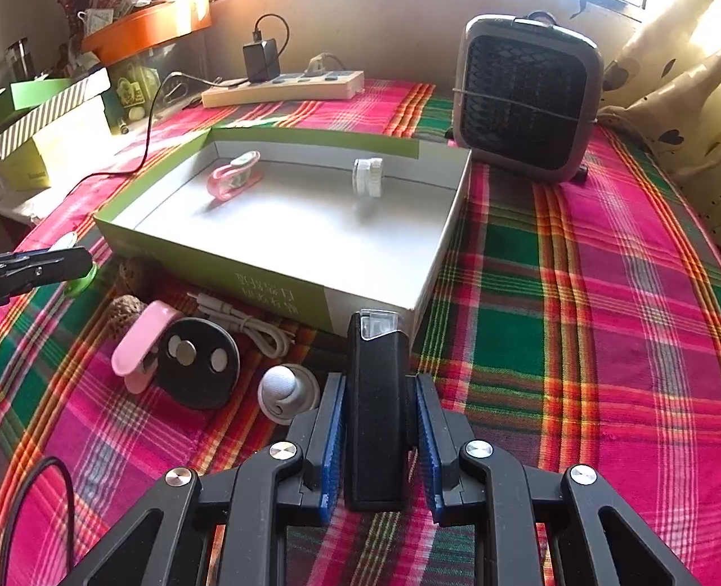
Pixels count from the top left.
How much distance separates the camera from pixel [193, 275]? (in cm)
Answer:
About 18.5 cm
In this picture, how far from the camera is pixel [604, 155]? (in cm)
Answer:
About 31.2 cm
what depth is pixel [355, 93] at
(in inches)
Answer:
About 16.6 in
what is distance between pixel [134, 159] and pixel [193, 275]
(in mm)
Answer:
About 304 mm
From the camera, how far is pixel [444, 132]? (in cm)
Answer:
About 32.5 cm
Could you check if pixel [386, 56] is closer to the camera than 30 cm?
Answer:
Nope
